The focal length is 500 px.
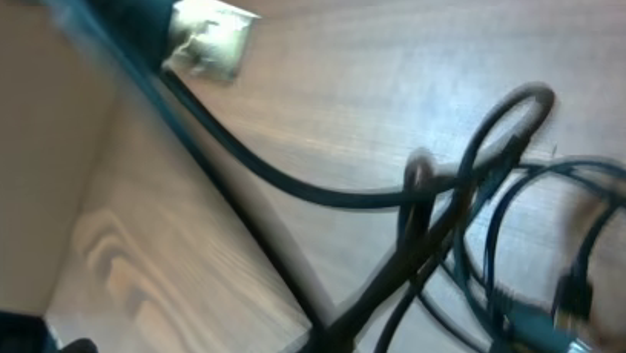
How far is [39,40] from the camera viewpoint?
0.789 m

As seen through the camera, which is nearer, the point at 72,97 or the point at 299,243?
the point at 299,243

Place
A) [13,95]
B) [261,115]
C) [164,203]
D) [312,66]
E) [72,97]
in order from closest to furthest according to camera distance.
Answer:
1. [312,66]
2. [261,115]
3. [164,203]
4. [13,95]
5. [72,97]

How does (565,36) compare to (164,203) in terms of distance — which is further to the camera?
(164,203)

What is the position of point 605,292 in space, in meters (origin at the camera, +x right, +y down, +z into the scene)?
(0.152, 0.060, 0.260)

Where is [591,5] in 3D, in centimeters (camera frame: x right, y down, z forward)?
(16.9, -10.4, 30.5)

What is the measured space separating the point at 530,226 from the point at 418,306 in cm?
9.1

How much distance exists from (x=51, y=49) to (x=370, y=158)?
649 mm

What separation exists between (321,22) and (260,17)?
120mm

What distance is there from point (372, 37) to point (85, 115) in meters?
0.611

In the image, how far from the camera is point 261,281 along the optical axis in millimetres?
461

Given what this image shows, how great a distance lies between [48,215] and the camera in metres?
0.845

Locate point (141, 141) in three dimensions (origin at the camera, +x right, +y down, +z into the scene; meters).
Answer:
(-0.258, -0.052, 0.745)

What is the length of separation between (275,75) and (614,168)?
0.346 meters

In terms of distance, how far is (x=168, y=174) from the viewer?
0.654 meters

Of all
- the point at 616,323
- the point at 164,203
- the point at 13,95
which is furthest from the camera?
the point at 13,95

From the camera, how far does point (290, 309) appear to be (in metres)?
0.425

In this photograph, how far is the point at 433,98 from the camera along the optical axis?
37.3 cm

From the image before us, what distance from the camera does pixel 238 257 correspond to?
1.632ft

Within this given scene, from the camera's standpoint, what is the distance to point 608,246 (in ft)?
0.869

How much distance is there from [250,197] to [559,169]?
0.981 ft

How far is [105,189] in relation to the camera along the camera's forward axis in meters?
0.807
